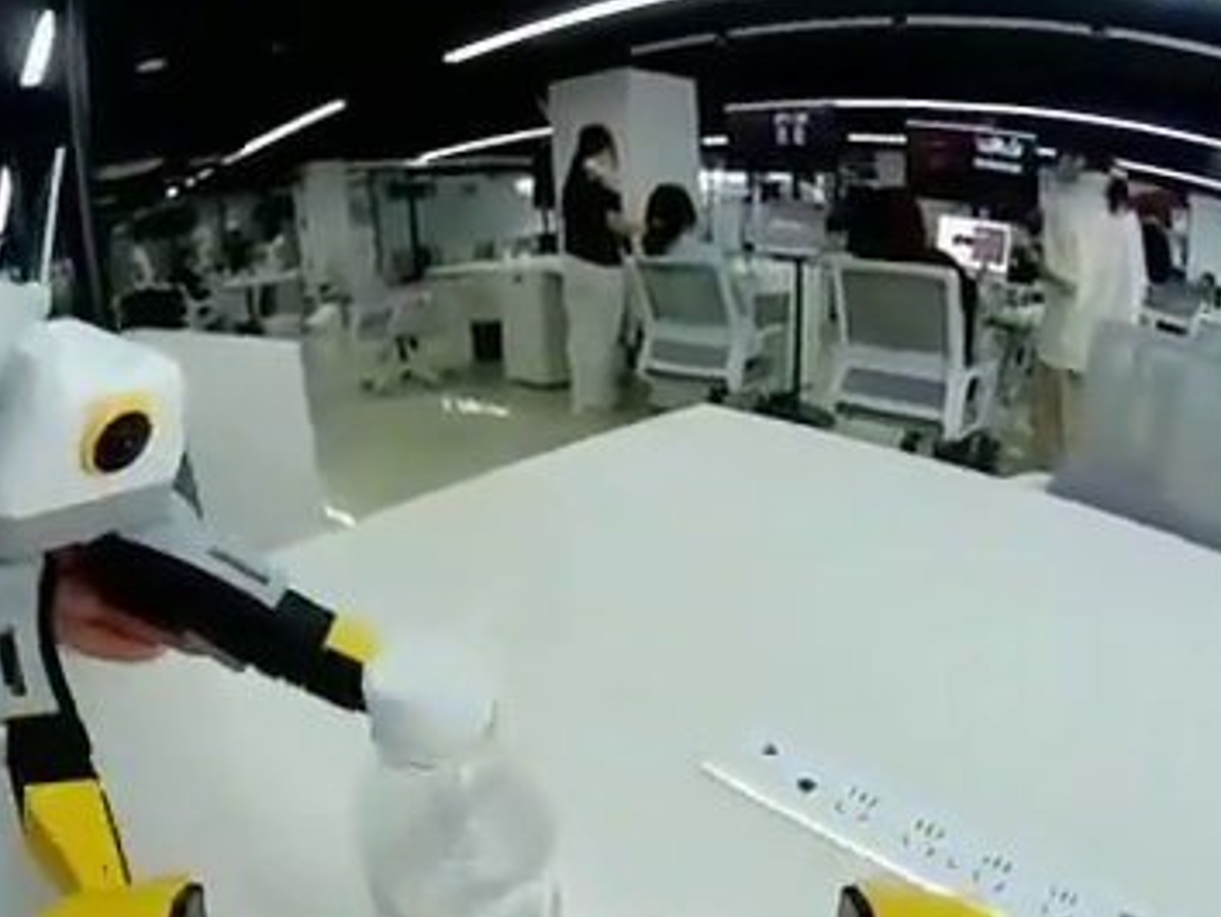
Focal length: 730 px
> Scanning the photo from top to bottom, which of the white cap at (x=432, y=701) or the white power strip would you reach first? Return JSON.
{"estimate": "the white cap"}
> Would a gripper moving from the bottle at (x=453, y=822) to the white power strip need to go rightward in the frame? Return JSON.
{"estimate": "yes"}
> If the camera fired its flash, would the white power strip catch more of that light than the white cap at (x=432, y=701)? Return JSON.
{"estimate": "no"}
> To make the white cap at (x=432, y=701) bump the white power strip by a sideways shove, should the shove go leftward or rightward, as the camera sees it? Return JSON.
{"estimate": "rightward"}
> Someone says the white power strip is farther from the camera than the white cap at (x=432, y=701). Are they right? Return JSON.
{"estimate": "yes"}
